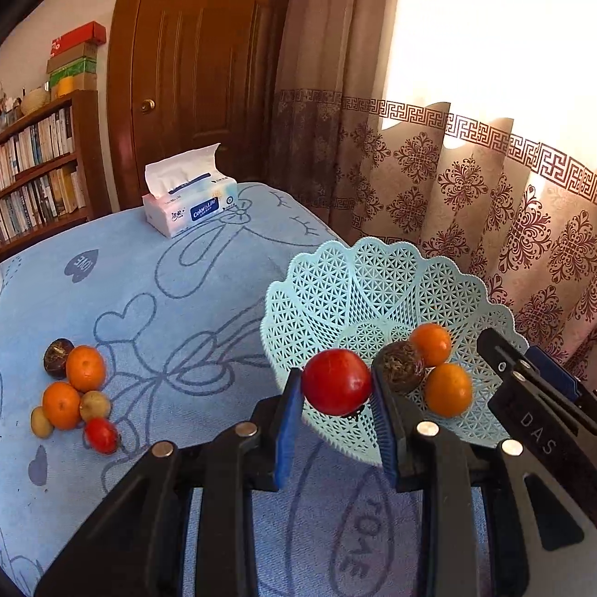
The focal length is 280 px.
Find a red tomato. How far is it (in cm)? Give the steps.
Pixel: (335, 380)
Endpoints: (301, 382), (371, 382)
Size in pixels = 371 - 301 = 70 px
Physical size ≈ 2.8 cm
Depth = focal length × physical size / size in pixels = 280 × 2.8 / 70 = 11.2 cm
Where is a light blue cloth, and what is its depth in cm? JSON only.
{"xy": [172, 313], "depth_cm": 24.0}
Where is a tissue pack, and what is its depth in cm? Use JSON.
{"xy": [187, 187], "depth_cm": 33.5}
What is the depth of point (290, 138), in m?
0.88
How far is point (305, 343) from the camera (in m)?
0.22
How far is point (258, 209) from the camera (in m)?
0.40
